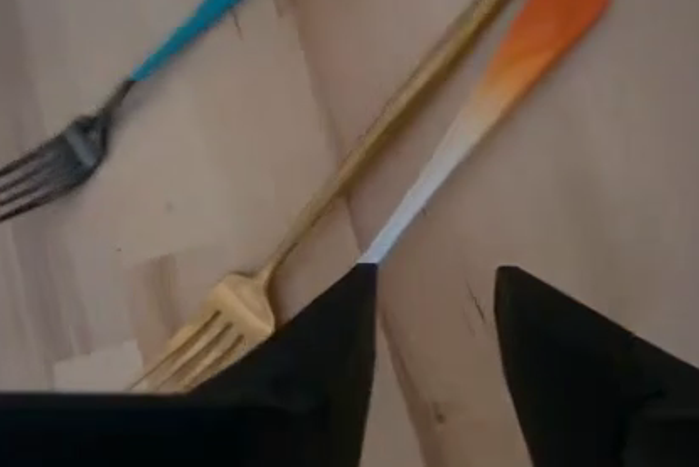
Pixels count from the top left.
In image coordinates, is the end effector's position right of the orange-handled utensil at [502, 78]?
no

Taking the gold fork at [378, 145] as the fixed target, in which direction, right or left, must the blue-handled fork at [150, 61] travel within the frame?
right

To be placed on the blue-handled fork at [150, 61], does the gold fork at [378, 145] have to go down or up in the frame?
up

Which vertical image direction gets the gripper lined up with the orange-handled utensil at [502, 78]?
up

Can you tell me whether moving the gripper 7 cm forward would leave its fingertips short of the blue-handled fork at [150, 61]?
yes

